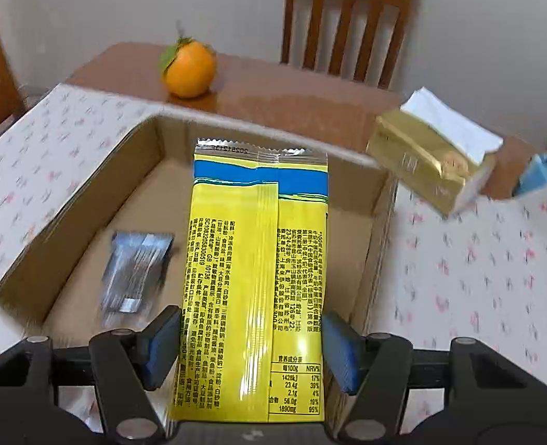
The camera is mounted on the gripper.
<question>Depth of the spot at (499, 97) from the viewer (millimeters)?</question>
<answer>1070 mm</answer>
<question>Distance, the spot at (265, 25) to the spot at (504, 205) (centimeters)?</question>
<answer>103.8 cm</answer>
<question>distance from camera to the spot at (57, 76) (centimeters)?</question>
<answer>165.6 cm</answer>
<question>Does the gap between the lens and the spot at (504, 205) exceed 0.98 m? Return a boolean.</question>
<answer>false</answer>
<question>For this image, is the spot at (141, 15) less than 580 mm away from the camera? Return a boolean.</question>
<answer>false</answer>
